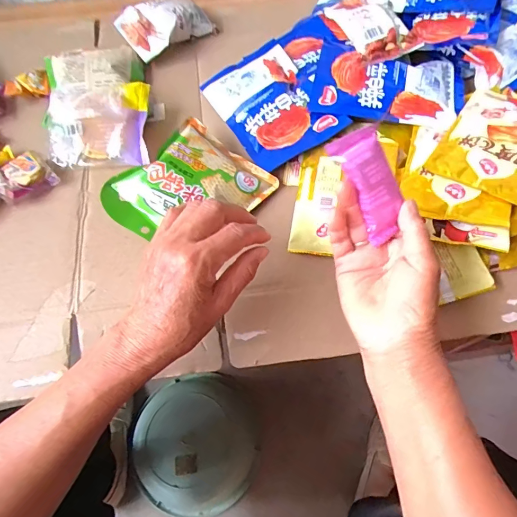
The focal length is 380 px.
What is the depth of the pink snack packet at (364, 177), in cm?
30.5
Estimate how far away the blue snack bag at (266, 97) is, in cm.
46.5
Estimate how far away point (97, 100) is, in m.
0.445
